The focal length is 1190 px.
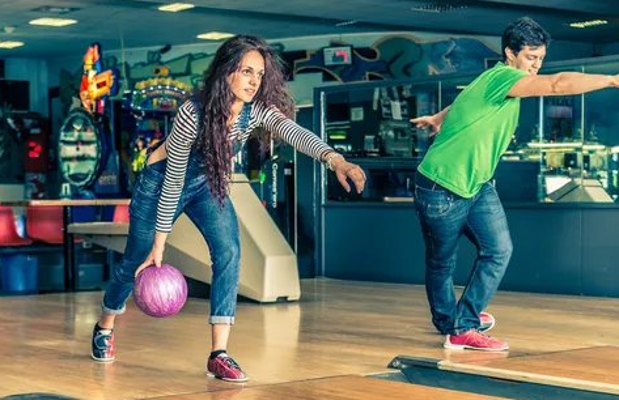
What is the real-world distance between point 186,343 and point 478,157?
1661mm

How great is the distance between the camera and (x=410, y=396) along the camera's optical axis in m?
3.84

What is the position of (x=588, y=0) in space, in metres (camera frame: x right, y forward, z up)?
(3.43, 14.84, 2.45)

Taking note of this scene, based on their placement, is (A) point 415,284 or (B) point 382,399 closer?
(B) point 382,399

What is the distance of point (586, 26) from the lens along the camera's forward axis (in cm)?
1688

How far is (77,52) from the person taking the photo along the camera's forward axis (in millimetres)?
19288

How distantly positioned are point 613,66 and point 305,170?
10.5ft

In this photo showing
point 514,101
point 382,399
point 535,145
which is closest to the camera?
point 382,399

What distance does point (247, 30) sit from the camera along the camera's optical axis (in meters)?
16.6

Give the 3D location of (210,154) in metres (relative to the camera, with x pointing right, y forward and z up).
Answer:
(-0.36, 4.24, 0.16)

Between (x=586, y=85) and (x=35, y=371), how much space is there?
234 cm

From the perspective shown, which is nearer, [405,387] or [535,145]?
[405,387]

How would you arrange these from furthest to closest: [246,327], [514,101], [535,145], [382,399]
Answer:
1. [535,145]
2. [246,327]
3. [514,101]
4. [382,399]

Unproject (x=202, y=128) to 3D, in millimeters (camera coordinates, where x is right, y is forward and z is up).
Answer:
(-382, 4221, 253)

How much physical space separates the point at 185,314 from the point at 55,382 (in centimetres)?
270

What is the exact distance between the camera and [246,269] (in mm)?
7635

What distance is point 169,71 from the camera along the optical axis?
18505mm

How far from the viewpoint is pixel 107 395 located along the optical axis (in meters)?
4.03

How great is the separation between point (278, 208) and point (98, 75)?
3.63m

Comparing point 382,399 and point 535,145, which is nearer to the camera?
point 382,399

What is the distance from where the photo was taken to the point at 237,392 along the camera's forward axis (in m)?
4.02

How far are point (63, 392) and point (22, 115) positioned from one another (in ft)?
53.1

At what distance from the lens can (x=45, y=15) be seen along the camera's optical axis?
15567 mm
